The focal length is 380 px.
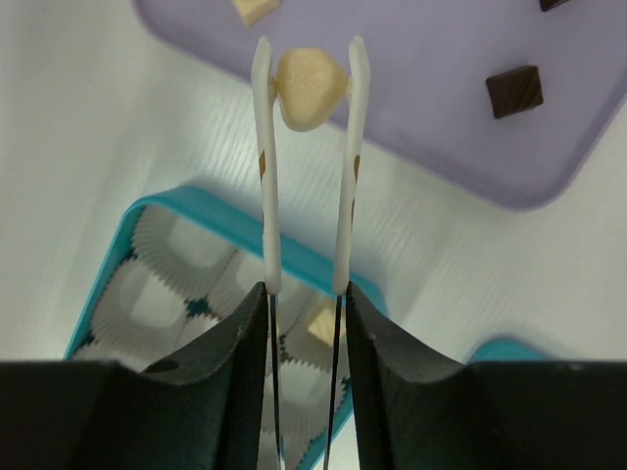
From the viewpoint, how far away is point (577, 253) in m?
0.267

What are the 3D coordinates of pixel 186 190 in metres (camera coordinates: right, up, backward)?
(-0.084, 0.031, -0.258)

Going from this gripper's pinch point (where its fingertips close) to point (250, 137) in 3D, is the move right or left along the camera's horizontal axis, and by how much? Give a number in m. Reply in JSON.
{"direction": "left", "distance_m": 0.040}

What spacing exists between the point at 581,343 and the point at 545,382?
31.6 cm

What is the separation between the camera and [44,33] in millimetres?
255

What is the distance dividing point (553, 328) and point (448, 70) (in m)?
0.201

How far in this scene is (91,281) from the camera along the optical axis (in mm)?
298

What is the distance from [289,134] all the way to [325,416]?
207 millimetres

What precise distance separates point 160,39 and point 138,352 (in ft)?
0.704

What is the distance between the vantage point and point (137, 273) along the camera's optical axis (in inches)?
11.13

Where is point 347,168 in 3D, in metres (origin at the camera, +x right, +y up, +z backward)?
(0.013, 0.024, -0.139)

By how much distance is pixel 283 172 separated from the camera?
0.877ft

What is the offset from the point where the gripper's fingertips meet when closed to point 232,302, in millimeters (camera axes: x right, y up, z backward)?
(-53, -25, -117)

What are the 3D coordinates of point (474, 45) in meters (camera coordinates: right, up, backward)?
(0.102, 0.120, -0.238)

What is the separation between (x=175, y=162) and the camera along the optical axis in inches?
10.64

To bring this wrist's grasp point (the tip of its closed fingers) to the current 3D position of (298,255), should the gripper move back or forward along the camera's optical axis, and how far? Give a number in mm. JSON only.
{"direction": "forward", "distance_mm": 105}

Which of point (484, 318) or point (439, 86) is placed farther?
point (484, 318)

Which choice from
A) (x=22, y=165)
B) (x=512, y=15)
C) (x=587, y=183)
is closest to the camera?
(x=512, y=15)

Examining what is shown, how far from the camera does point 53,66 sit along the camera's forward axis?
10.22 inches

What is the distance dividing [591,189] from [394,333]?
23.9 cm

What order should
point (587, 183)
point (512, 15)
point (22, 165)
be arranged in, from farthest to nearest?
1. point (22, 165)
2. point (587, 183)
3. point (512, 15)

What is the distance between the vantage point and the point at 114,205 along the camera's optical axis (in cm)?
28.1

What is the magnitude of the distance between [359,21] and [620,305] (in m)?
0.271

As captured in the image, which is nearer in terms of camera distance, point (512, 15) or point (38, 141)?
point (512, 15)

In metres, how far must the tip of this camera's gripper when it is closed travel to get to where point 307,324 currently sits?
0.129

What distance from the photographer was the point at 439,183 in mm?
261
